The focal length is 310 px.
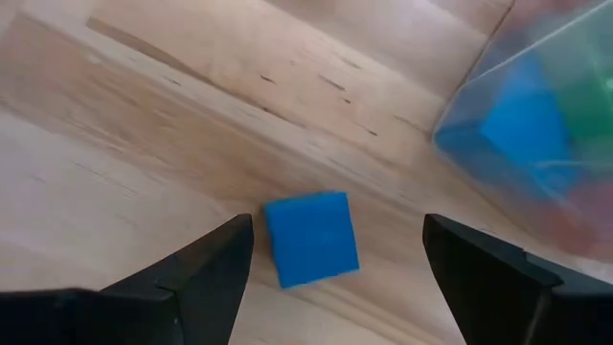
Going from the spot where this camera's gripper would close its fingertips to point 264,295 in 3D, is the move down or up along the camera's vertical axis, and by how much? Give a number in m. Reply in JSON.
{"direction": "down", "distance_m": 0.035}

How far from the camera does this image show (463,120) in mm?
138

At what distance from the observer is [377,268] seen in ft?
0.48

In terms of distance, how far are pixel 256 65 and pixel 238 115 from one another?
0.02 meters

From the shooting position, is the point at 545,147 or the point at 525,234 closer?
the point at 545,147

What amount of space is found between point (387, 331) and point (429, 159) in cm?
8.5

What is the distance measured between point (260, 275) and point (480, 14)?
0.570 feet

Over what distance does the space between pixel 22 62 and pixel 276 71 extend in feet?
0.32

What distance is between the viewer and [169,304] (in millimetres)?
56

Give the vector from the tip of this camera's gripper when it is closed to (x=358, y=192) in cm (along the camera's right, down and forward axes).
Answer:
(1.1, -0.9, 3.8)

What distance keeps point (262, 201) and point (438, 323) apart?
0.11 m

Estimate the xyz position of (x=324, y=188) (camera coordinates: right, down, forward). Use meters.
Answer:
(0.006, 0.007, 0.143)

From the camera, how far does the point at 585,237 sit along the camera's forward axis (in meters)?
0.15

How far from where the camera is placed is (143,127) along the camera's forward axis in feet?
0.42

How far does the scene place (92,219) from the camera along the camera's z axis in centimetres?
12.3

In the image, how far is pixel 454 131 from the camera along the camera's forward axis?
5.50 inches

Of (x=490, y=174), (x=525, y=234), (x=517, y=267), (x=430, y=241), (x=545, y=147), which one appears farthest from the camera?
(x=525, y=234)

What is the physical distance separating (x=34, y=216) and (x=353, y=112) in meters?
0.14

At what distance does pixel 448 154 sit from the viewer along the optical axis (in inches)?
6.13

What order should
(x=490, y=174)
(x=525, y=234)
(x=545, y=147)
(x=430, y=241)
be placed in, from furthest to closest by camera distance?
(x=525, y=234)
(x=490, y=174)
(x=545, y=147)
(x=430, y=241)

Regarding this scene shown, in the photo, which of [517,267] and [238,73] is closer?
[517,267]

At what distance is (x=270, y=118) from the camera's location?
139 millimetres

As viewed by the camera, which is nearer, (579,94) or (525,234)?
(579,94)

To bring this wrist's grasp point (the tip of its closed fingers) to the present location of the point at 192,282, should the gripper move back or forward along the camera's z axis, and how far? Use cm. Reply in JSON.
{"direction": "back", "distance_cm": 4.5}

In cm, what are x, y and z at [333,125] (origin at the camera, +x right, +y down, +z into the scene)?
(1.0, -2.2, 14.5)

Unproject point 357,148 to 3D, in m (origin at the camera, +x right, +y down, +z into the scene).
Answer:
(0.022, -0.012, 0.148)

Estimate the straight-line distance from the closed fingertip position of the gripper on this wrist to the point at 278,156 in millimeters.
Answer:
47
